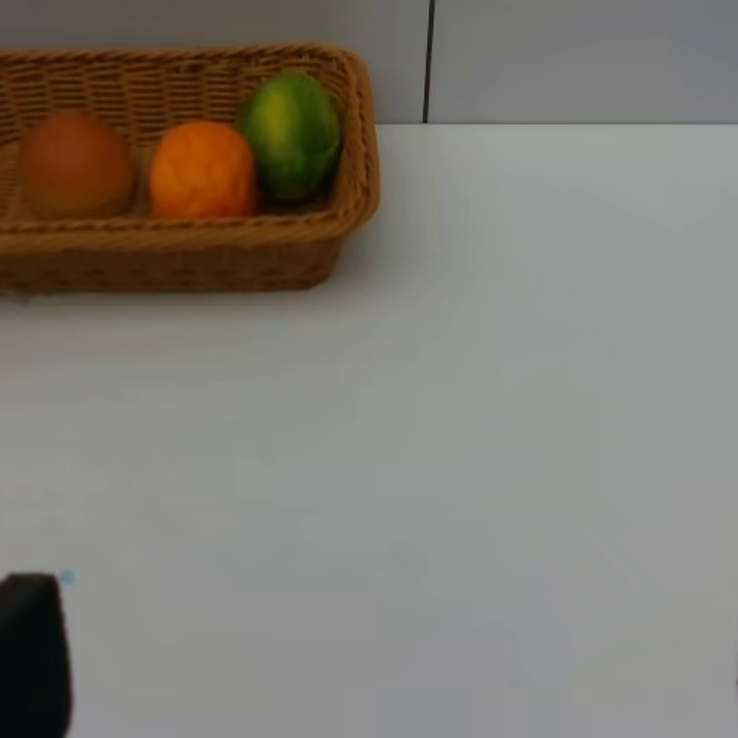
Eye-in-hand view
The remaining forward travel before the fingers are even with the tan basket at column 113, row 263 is 0.391 meters.
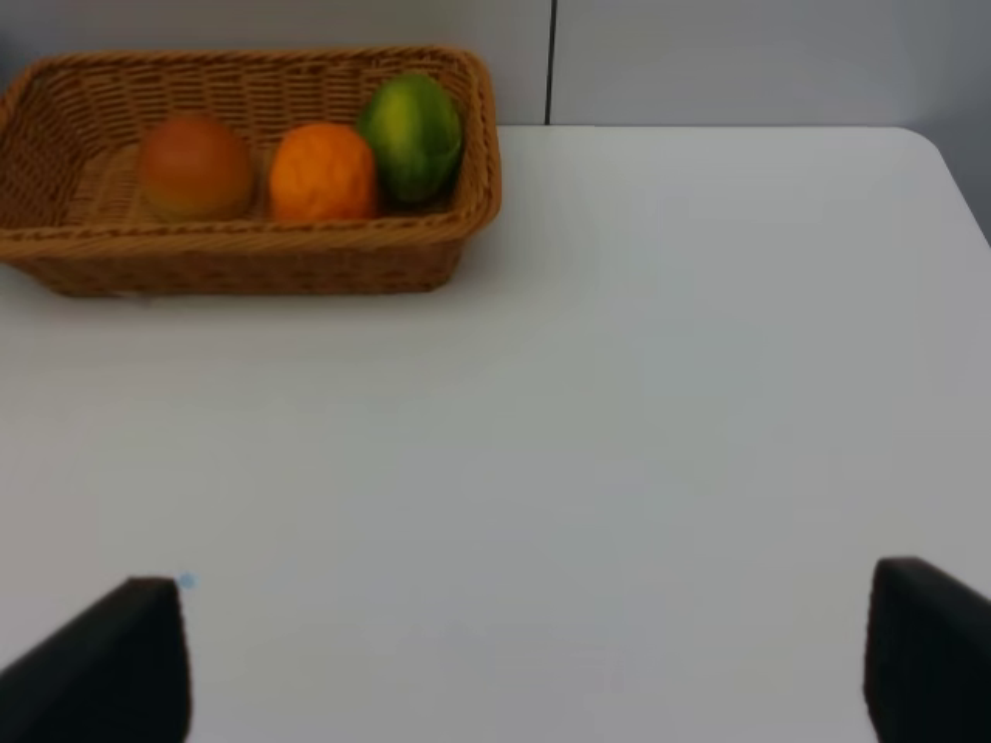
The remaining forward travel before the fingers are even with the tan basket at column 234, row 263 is 0.390 meters.
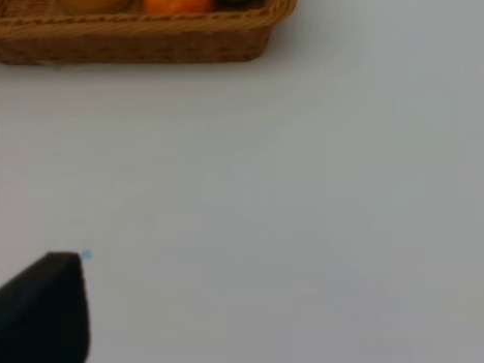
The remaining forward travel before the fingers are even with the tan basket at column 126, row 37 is 0.382 meters.
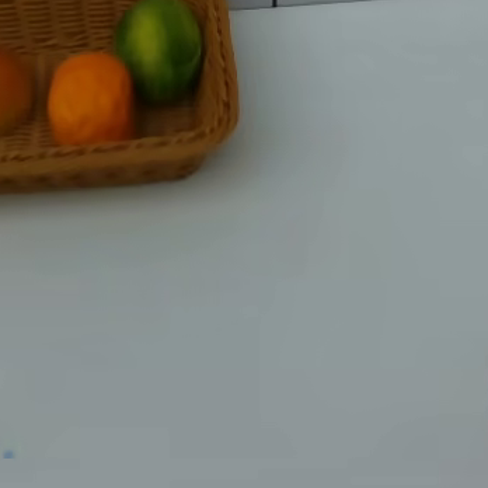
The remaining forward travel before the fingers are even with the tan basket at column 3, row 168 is 0.390 meters.
